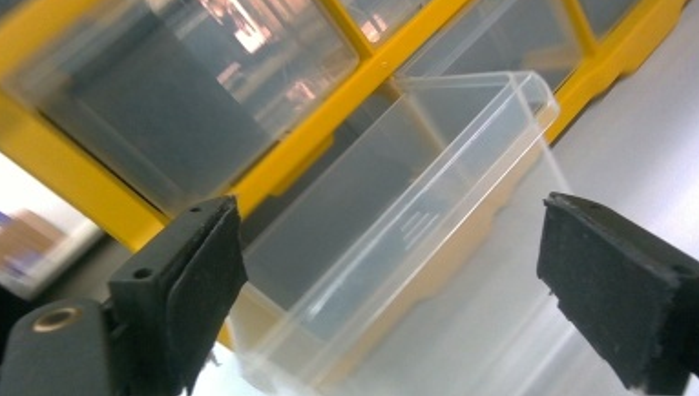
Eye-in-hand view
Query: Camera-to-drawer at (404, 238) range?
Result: around 10.9cm
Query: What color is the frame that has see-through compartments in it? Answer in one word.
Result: Yellow
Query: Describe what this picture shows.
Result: Two black gripper fingers are on either side of a clear plastic drawer that sticks out from a yellow-framed cabinet above a pale surface.
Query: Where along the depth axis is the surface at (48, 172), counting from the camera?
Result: around 14.3cm
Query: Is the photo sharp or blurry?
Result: It is somewhat blurry, especially in the background.
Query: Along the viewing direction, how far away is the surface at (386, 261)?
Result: around 10.8cm
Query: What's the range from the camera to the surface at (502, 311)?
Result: around 18.6cm
